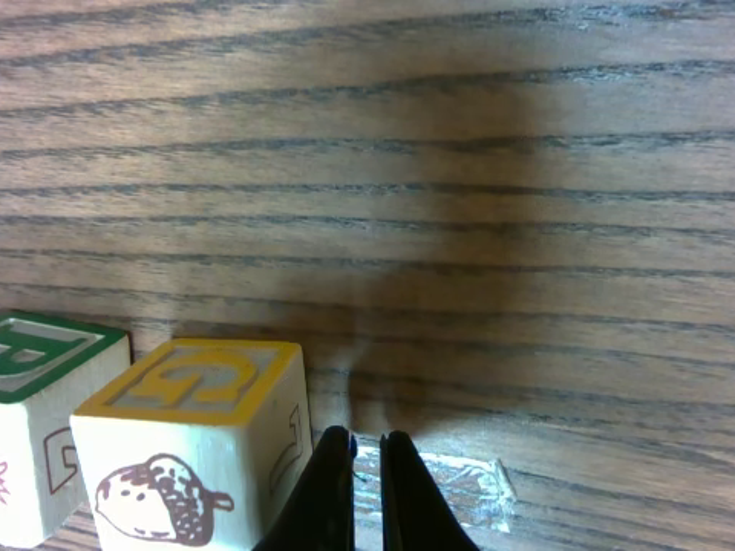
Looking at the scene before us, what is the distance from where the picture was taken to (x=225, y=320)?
4.04 inches

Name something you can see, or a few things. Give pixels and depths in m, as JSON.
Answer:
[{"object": "yellow cube", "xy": [196, 436], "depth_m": 0.075}]

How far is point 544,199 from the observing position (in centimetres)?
8.4

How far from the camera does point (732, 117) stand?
75 millimetres

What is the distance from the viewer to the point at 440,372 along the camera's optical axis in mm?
97

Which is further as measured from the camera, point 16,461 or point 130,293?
point 130,293

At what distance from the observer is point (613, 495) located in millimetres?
99

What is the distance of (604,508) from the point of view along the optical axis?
10.0 centimetres

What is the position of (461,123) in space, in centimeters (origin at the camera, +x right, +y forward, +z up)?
(1.6, 8.3, 2.6)

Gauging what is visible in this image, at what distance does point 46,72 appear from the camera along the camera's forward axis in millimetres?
94

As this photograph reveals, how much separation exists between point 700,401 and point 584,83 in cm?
6.2

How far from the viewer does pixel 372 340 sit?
0.321 feet

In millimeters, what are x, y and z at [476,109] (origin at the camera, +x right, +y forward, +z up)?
(18, 82, 28)

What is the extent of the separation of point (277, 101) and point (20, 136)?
0.054m

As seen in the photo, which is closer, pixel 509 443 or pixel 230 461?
pixel 230 461

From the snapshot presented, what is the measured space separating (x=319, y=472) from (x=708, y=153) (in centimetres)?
7.9

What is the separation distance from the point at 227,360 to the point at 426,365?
0.125 feet

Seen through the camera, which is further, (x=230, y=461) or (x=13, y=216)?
(x=13, y=216)
